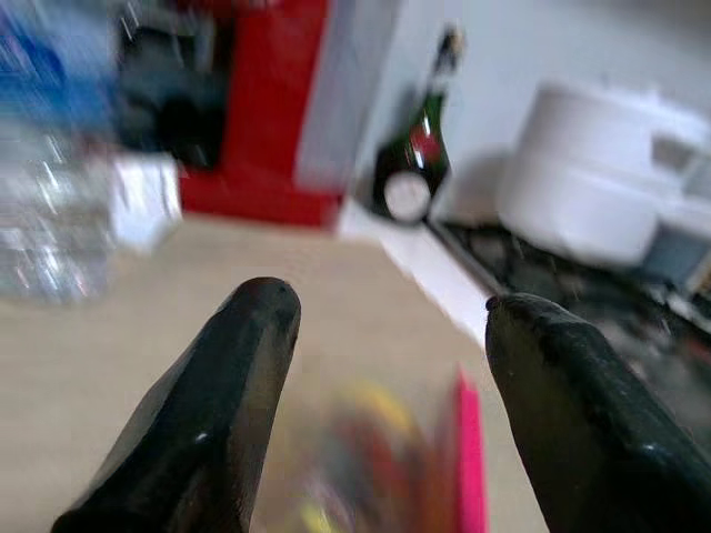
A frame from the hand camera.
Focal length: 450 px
farther target (the surface at column 82, row 74, the surface at column 250, row 156)	the surface at column 250, row 156
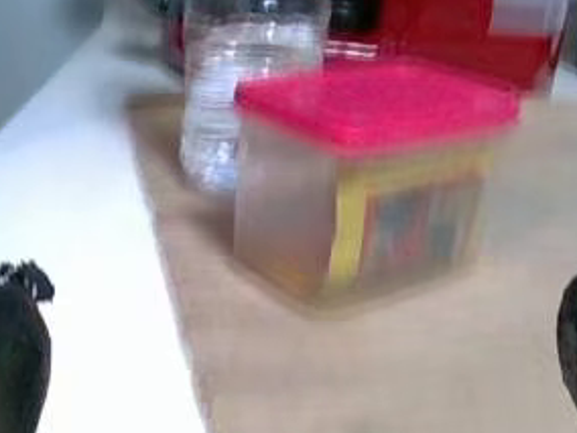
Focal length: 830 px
farther target (the surface at column 82, row 179, the surface at column 322, row 415)	the surface at column 82, row 179
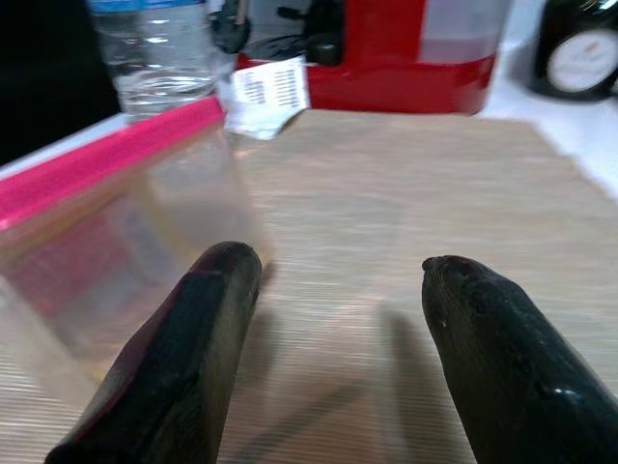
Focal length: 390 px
farther target (the surface at column 601, row 176, the surface at column 525, row 123)	the surface at column 525, row 123
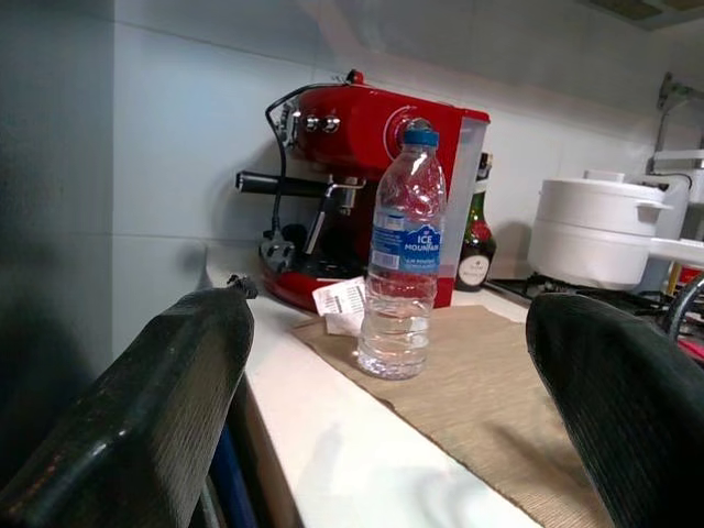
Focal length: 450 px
farther target (the surface at column 292, row 156, the surface at column 508, row 413)	the surface at column 292, row 156
